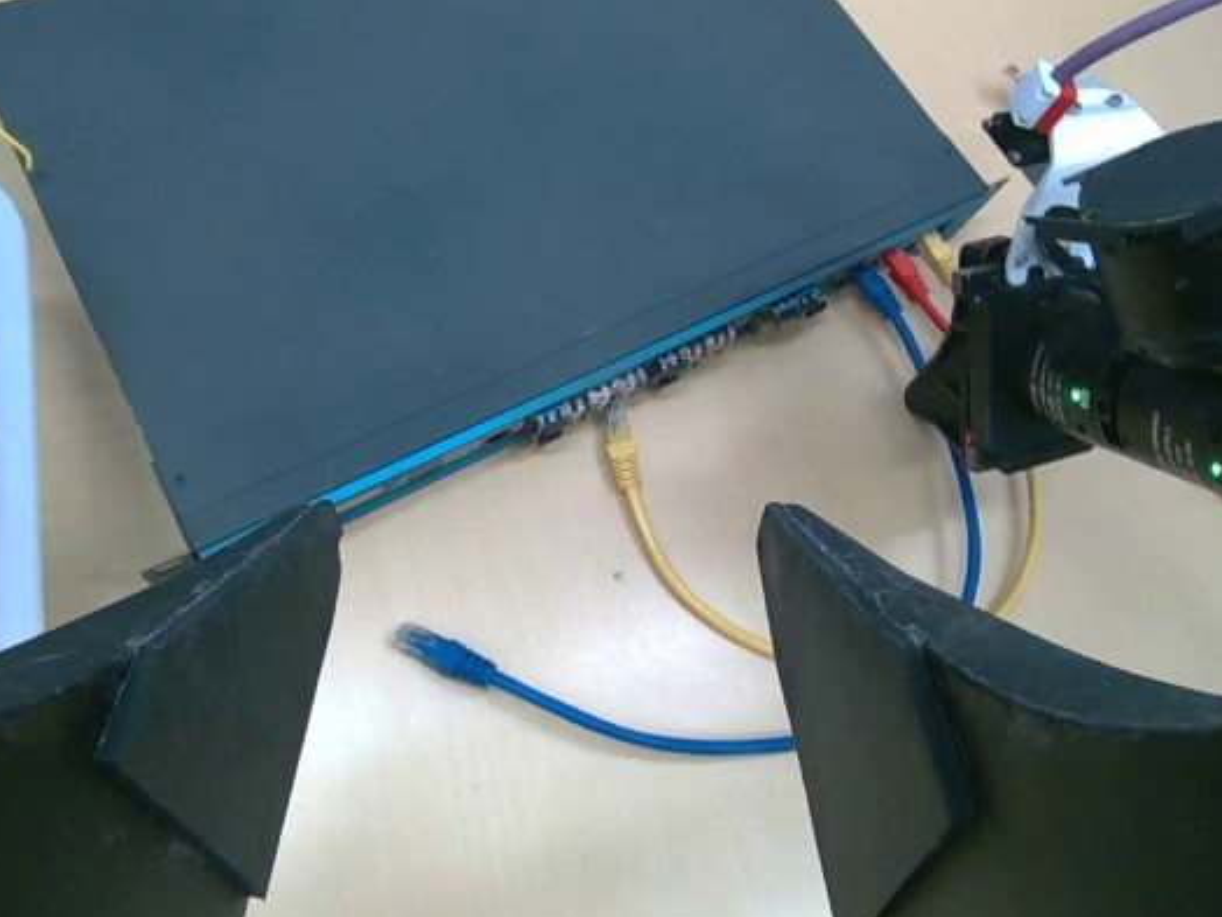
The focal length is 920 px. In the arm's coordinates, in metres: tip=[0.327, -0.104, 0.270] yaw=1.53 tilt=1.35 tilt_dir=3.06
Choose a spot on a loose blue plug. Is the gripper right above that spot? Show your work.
Loose blue plug: at (434, 649)
Spot straight below the gripper: (456, 730)
Gap right in the picture ~ -0.011 m
Gap up in the picture ~ 0.030 m
Picture right, in the arm's axes = (cos(yaw), sin(yaw)) = (cos(1.53), sin(1.53)) = (0.041, 0.999)
Picture up, in the arm's axes = (-sin(yaw), cos(yaw)) = (-0.999, 0.041)
Move = gap right * picture right + gap up * picture up = -0.011 * (0.041, 0.999) + 0.030 * (-0.999, 0.041) = (-0.030, -0.010) m
Target = tip + move = (0.327, -0.104) + (-0.030, -0.010) = (0.297, -0.114) m
Distance to move = sqrt((-0.030)**2 + (-0.010)**2) = 0.032 m
Lined up (within 0.02 m)? 0.032 >= 0.02, so no
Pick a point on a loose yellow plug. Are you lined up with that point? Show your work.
Loose yellow plug: at (626, 458)
Spot straight below the gripper: (456, 730)
Gap right in the picture ~ 0.070 m
Gap up in the picture ~ 0.121 m
Picture right, in the arm's axes = (cos(yaw), sin(yaw)) = (cos(1.53), sin(1.53)) = (0.041, 0.999)
Picture up, in the arm's axes = (-sin(yaw), cos(yaw)) = (-0.999, 0.041)
Move = gap right * picture right + gap up * picture up = 0.070 * (0.041, 0.999) + 0.121 * (-0.999, 0.041) = (-0.118, 0.075) m
Target = tip + move = (0.327, -0.104) + (-0.118, 0.075) = (0.209, -0.029) m
Distance to move = sqrt((-0.118)**2 + 0.075**2) = 0.140 m
Lined up (within 0.02 m)? 0.140 >= 0.02, so no
